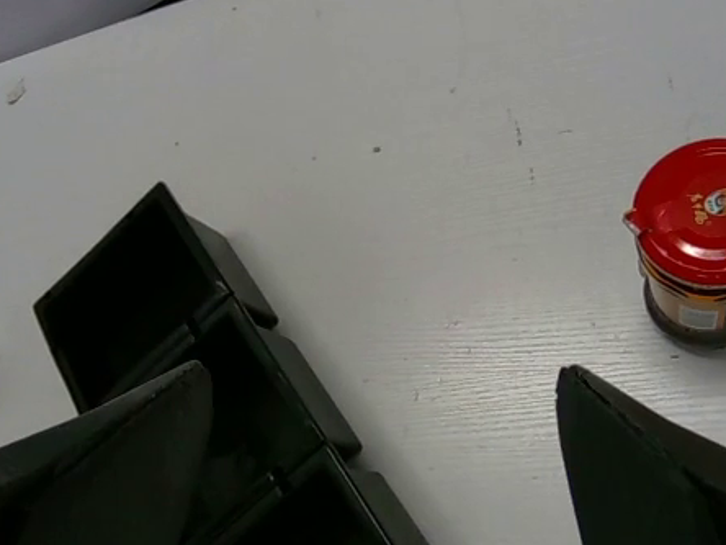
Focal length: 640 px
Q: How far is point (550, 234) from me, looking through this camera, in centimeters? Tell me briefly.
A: I'd say 42.2 centimeters.
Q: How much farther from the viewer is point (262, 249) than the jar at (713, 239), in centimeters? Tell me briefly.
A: About 27.3 centimeters further away.
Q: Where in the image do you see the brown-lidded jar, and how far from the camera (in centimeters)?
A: I don't see a brown-lidded jar.
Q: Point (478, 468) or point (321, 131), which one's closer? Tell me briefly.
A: It looks like point (478, 468) is nearer.
